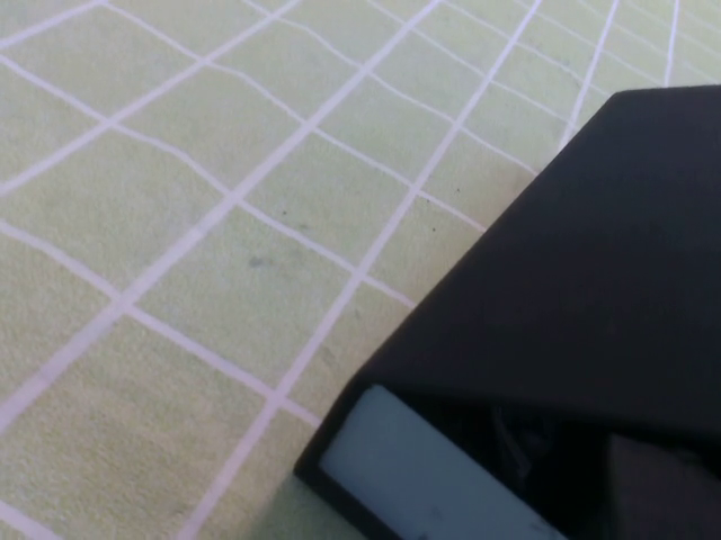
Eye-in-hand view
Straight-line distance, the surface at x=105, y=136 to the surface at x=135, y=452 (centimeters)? Approx. 8.7 cm
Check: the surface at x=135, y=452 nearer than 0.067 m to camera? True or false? False
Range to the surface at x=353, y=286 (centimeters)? Approx. 17.4 cm
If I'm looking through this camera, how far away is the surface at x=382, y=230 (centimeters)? Approx. 19.2 cm
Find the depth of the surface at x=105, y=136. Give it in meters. Approx. 0.174 m
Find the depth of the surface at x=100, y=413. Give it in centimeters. Approx. 12.9 cm
